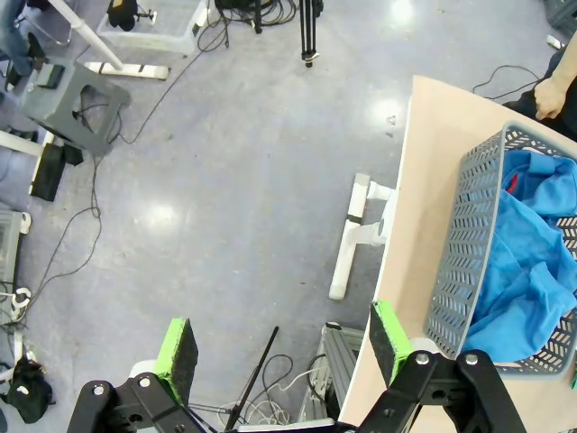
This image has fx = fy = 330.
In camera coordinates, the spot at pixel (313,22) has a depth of 1.08 m.
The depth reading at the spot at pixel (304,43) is 1.17 m.
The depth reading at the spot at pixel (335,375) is 0.80 m.
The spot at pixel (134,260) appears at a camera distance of 1.33 m.
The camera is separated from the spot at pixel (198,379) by 1.30 m.
